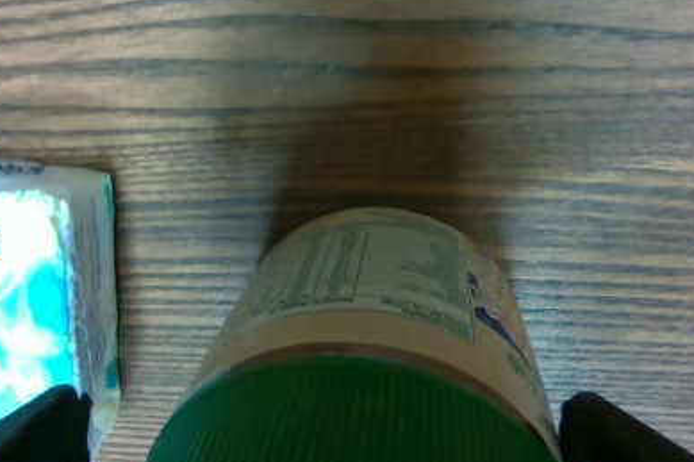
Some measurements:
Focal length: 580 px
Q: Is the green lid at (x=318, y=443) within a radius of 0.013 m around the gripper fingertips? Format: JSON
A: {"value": false}
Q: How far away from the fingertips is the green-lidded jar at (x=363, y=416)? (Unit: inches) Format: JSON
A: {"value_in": 1.1}
